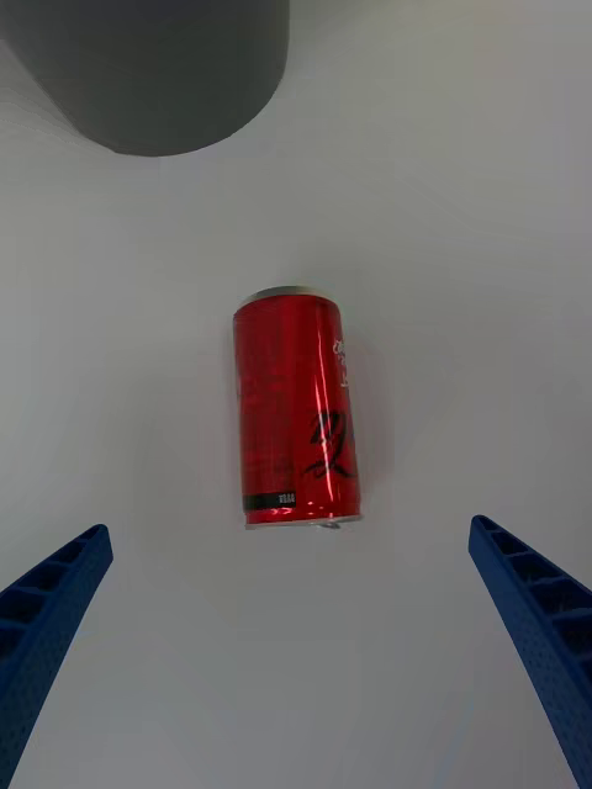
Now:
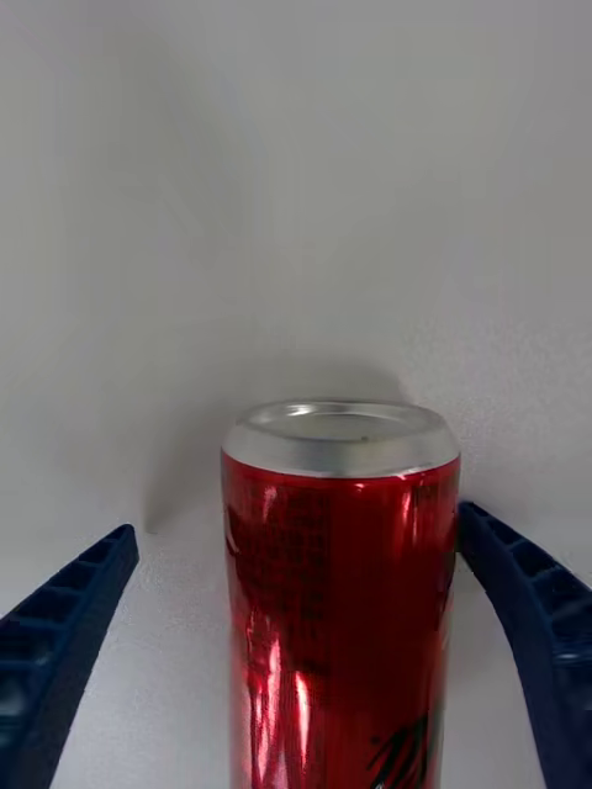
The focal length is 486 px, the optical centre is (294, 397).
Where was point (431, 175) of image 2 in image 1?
[314, 231]
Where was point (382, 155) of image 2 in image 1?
[292, 226]
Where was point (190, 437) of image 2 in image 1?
[209, 354]
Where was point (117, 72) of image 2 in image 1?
[175, 205]
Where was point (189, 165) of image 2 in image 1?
[207, 236]
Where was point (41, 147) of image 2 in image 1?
[139, 235]
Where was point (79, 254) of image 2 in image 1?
[154, 276]
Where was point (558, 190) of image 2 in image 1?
[369, 232]
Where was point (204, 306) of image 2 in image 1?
[215, 292]
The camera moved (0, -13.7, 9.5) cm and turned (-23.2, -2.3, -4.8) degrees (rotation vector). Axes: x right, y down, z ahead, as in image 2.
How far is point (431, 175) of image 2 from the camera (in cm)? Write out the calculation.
In image 1: (314, 231)
Lens distortion: small
Corrected for the turn = (314, 231) rotated by (23.2, 2.3, 4.8) degrees = (370, -38)
Shift in y = -38 - 175 = -213 px
Pixels from centre = -38 - 397 = -435 px
Depth = (focal length * move down - pixels from centre * move ahead) / shift = (486 * (-13.7) - (-435) * 9.5) / (-213) = (-6658.2 - (-4132.5)) / (-213) = -2525.7 / (-213) = 11.9 cm
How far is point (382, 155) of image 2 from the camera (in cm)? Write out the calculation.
In image 1: (292, 226)
Lens distortion: small
Corrected for the turn = (292, 226) rotated by (23.2, 2.3, 4.8) degrees = (342, -48)
Shift in y = -48 - 155 = -203 px
Pixels from centre = -48 - 397 = -445 px
Depth = (focal length * move down - pixels from centre * move ahead) / shift = (486 * (-13.7) - (-445) * 9.5) / (-203) = (-6658.2 - (-4227.5)) / (-203) = -2430.7 / (-203) = 12.0 cm
